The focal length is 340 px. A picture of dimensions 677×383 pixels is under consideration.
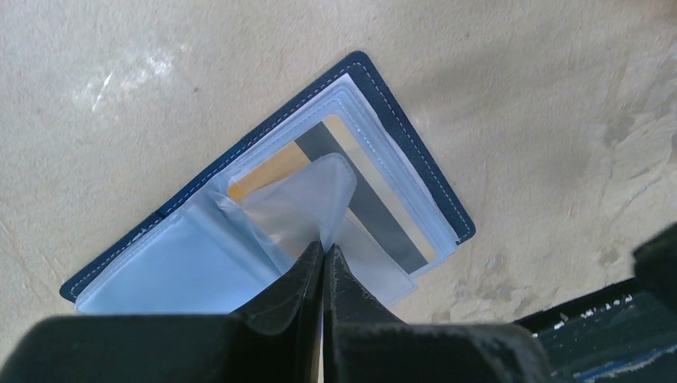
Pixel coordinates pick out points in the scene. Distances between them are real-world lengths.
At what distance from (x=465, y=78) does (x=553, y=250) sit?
115 millimetres

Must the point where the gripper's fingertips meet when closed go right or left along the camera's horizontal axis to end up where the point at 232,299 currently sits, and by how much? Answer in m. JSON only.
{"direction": "left", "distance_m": 0.044}

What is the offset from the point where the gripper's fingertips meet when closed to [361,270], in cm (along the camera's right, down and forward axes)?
(1.6, 1.2, 1.7)

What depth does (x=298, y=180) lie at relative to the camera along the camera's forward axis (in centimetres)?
14.2

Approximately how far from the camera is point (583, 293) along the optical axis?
21.0 centimetres

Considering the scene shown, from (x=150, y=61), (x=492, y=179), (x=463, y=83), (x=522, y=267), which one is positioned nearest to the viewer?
(x=150, y=61)

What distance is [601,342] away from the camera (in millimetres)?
227

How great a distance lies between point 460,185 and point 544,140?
0.04 m

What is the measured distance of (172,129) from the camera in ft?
0.42

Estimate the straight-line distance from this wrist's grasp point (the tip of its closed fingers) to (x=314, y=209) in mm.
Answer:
19

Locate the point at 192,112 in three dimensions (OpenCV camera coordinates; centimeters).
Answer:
(-5.7, -3.1, 12.8)

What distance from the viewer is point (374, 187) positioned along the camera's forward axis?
0.15m

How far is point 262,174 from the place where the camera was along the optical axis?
14.0 cm

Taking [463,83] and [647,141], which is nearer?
[463,83]

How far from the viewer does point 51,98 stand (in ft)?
0.39

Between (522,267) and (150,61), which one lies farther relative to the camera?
(522,267)

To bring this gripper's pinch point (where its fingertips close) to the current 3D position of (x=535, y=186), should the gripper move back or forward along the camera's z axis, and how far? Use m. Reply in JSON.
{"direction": "forward", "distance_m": 0.021}

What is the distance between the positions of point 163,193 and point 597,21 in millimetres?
191

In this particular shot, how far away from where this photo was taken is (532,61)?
141 millimetres

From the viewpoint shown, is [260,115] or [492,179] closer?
[260,115]

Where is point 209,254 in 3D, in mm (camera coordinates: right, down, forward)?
(-58, 26, 148)

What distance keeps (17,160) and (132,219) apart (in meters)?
0.04

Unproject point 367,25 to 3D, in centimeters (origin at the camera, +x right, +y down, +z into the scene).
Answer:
(0.9, -6.2, 12.5)

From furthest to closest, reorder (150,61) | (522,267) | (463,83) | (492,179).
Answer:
(522,267)
(492,179)
(463,83)
(150,61)

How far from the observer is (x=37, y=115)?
0.12 metres

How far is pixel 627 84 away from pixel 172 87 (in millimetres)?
192

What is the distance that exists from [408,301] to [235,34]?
153 millimetres
